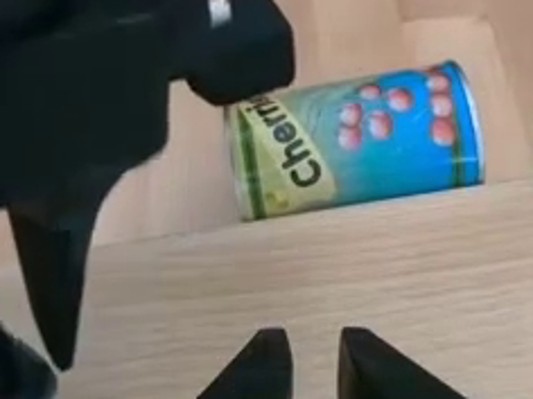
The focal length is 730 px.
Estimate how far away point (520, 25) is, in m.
0.400
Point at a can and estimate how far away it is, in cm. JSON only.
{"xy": [357, 140], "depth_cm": 28.8}
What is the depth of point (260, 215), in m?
0.294
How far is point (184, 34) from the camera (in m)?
0.143
